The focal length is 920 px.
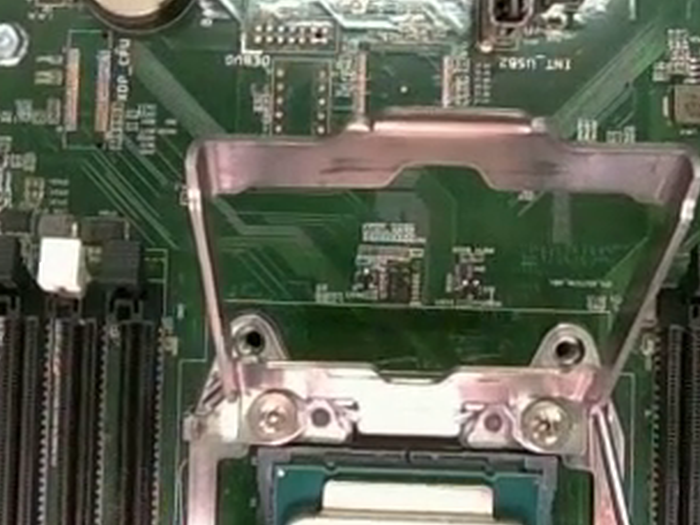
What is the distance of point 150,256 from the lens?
162mm

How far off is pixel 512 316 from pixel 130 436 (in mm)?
70

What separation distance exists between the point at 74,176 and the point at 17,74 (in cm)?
2.2

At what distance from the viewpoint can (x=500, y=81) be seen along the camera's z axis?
0.163 m

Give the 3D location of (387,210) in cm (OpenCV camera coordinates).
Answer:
(0.7, -0.9, 16.2)

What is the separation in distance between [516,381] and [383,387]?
0.076 ft

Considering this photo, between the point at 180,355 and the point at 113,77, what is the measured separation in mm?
52

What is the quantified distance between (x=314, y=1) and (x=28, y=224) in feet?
0.214

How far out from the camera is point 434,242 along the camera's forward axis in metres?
0.162

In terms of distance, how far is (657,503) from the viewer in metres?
0.159

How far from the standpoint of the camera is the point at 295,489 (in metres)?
0.154

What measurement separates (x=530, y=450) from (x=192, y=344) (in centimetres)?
6.1

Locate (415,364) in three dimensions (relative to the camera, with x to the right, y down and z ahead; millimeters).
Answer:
(11, 18, 161)

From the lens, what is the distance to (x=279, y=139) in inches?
5.49

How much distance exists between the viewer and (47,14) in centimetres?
16.4

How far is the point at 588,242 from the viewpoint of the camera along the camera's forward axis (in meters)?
0.162

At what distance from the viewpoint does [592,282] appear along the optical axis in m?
0.162

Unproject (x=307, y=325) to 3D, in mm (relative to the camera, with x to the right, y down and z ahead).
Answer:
(-8, 11, 162)
